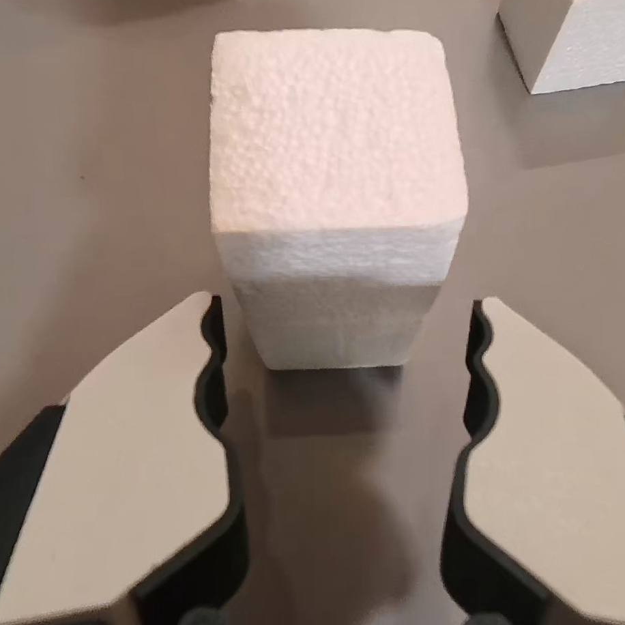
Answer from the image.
Report the depth value at the spot at <598, 457>. Give it in cm. A rough figure will do.
8 cm
Is the separation between the spot at <204, 44> and the camera under 50 cm? (yes/no)
Yes
Calculate the distance from the spot at <204, 44> to the spot at <58, 268>. Give it in cm. A rough figure will do.
12 cm
Need depth of the spot at <142, 447> from the camera. Give it in cm. A rough figure will do.
8 cm
Given 20 cm, is the spot at <18, 590> nearer the camera than that? (yes/no)
Yes
What distance is the spot at <531, 269> from the camera at (cm)? A rough figure will do.
20 cm
What's the range from the camera to the spot at <265, 474> (cm)? A rough figure will do.
18 cm
